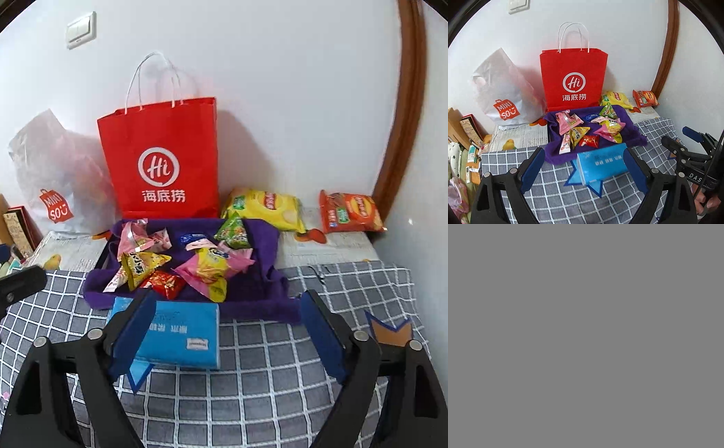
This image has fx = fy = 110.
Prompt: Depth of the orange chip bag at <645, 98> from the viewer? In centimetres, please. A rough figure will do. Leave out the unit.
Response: 56

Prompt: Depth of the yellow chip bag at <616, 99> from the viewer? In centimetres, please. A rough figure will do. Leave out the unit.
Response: 51

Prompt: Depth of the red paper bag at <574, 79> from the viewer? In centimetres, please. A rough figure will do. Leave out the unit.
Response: 36

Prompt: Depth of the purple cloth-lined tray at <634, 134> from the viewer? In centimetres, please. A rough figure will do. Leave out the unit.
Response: 37

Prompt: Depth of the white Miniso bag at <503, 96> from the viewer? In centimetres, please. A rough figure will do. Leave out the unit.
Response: 27

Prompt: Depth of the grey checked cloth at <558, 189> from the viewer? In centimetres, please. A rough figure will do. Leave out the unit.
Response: 25

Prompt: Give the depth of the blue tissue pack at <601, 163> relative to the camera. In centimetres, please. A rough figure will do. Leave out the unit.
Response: 26

